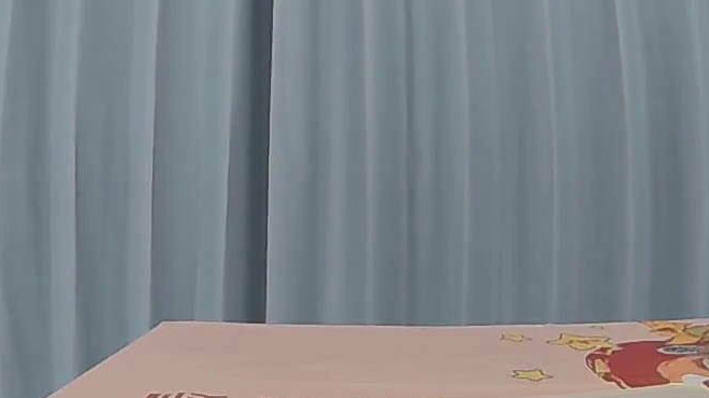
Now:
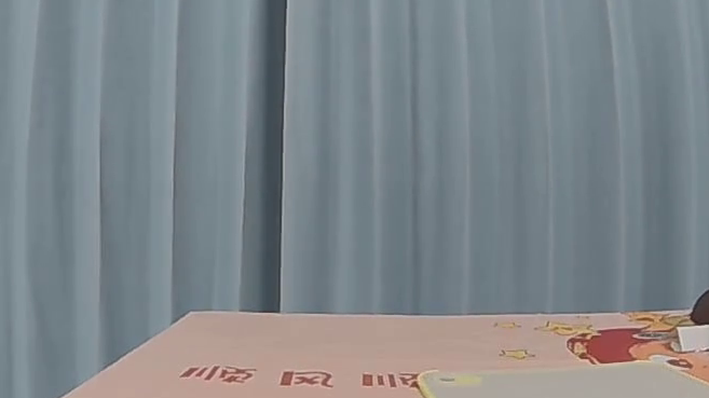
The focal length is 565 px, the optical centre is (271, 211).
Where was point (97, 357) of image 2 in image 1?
[71, 366]
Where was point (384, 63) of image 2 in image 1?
[378, 53]
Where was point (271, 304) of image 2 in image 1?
[255, 310]
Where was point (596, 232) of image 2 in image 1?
[602, 233]
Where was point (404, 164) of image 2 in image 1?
[399, 161]
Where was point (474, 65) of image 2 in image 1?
[473, 56]
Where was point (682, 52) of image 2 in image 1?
[691, 44]
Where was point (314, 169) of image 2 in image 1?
[303, 167]
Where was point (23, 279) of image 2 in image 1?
out of view
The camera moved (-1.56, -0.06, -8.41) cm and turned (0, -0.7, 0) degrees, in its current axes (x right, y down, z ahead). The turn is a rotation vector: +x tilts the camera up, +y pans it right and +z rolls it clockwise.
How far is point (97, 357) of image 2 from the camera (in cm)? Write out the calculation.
In image 1: (71, 366)
Lens distortion: too large to triangulate
Estimated depth ≈ 135.2 cm
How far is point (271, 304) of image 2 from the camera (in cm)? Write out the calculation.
In image 1: (255, 310)
Lens distortion: small
Corrected for the turn = (255, 310) rotated by (0, 0.7, 0) degrees = (262, 310)
Disparity in x = 262 - 271 = -9 px, too small to triangulate
Estimated depth ≈ 134.0 cm
